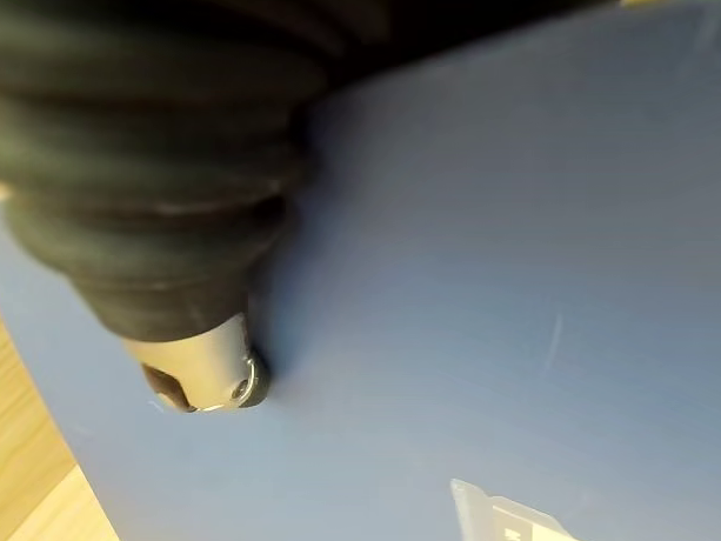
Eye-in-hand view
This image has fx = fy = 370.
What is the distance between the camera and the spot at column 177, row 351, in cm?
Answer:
9.3 cm
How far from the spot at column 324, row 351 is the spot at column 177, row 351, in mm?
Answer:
38 mm
